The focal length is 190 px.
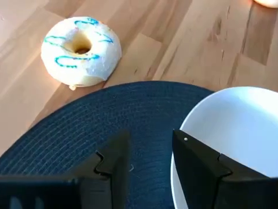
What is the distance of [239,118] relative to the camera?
8.61 inches

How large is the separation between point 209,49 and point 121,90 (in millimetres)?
141

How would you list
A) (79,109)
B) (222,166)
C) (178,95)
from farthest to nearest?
1. (178,95)
2. (79,109)
3. (222,166)

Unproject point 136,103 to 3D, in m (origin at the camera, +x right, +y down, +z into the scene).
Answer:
(-0.003, -0.002, 0.212)

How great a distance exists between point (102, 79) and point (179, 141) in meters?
0.134

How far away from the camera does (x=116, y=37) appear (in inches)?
8.52

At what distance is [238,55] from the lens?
10.41 inches

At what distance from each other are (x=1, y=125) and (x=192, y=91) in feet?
0.690

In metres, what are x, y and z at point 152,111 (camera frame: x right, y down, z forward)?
(0.015, 0.007, 0.211)

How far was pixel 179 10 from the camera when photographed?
281 millimetres

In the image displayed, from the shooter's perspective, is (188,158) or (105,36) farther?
(105,36)

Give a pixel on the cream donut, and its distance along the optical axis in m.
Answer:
[81, 44], 0.211 m

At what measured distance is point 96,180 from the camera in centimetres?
4.1

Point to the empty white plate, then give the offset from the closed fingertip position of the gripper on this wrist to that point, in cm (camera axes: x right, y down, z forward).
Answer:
[241, 144], offset (10.4, 2.5, 9.8)

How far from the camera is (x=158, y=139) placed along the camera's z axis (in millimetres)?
200

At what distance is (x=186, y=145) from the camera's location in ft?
0.277

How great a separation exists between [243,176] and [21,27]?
10.88 inches

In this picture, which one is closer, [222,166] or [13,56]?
[222,166]

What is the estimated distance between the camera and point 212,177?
6.3 centimetres
